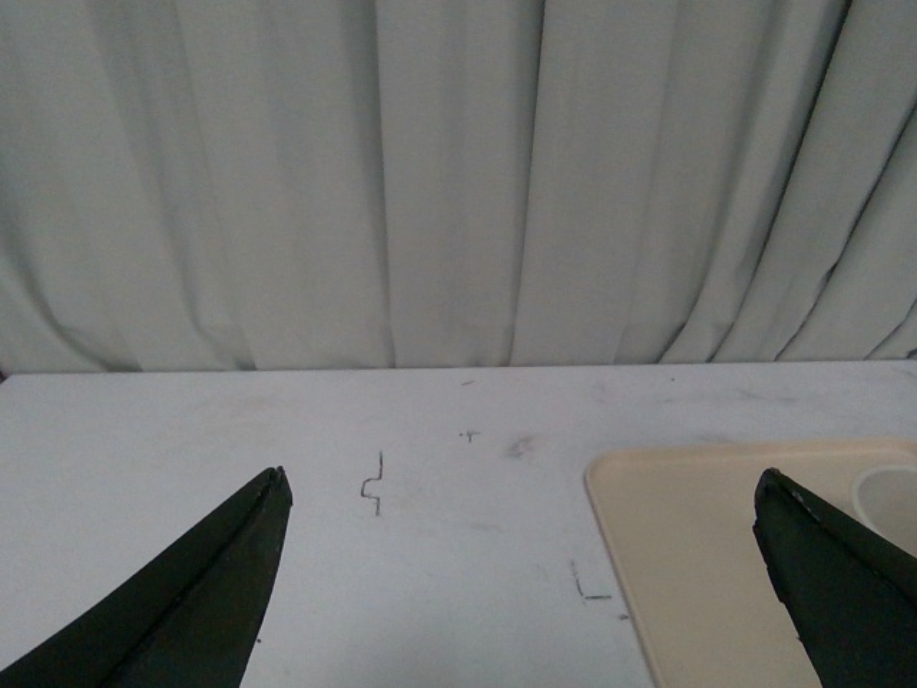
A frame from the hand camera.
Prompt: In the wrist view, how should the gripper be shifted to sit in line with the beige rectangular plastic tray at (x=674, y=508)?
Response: 15.6 centimeters right, 25.0 centimeters down

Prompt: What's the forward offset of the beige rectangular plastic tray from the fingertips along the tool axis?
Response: 23.8 centimeters

